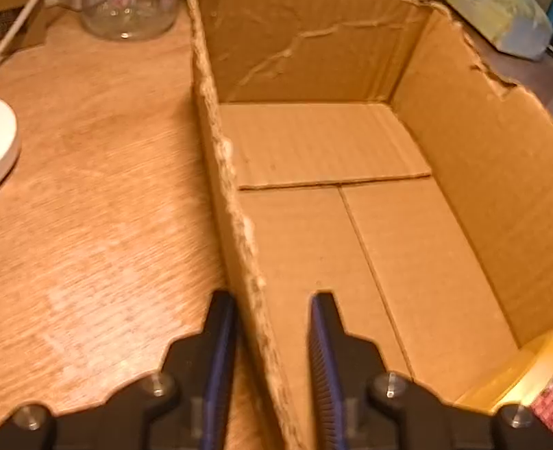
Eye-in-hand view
distance camera to the wooden table at x=81, y=184 = 6.0 inches
depth at the spot at pixel x=125, y=129 = 7.0 inches
front-most of the spot at pixel x=17, y=388, the cardboard box at x=533, y=197 = the spot at pixel x=17, y=388
closer one (the spot at pixel x=310, y=431, the spot at pixel x=275, y=195) = the spot at pixel x=310, y=431
the spot at pixel x=452, y=296 z distance from camera = 6.4 inches
